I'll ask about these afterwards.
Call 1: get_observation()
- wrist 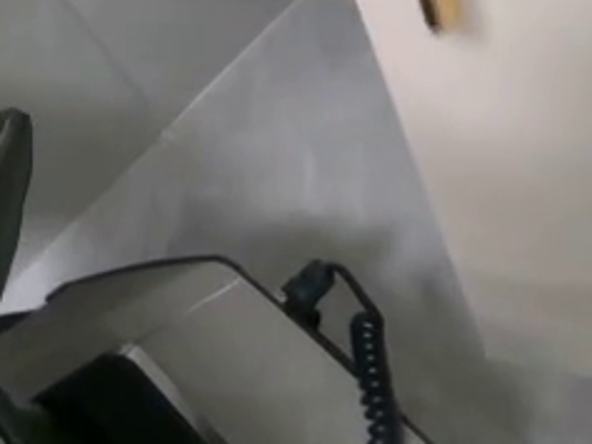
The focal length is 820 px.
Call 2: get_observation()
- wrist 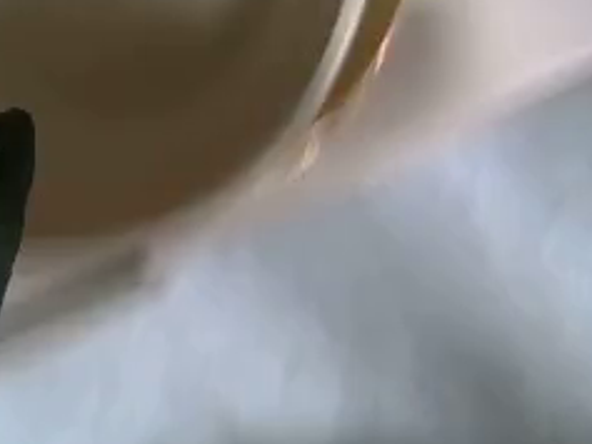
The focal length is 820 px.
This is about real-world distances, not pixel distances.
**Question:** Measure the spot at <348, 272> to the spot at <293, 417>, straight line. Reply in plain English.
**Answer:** My estimate is 13.4 cm.

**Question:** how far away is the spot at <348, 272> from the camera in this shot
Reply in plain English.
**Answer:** 67.3 cm or so.

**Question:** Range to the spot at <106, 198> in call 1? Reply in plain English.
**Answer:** Approximately 99.8 cm.

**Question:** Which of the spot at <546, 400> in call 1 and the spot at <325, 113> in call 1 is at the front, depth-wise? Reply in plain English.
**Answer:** The nearer one is the spot at <546, 400> in call 1.

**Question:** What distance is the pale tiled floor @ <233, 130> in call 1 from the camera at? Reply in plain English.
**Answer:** Its depth is about 95.0 cm.

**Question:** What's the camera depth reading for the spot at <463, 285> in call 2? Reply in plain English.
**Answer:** 65.4 cm or so.

